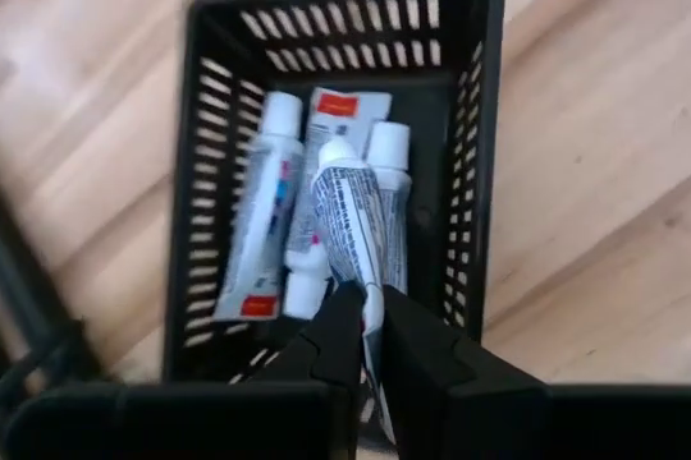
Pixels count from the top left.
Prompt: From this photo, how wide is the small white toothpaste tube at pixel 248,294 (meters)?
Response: 0.022 m

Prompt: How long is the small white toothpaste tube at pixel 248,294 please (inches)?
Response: 3.9 in

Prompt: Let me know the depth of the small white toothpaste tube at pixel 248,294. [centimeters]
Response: 17.5 cm

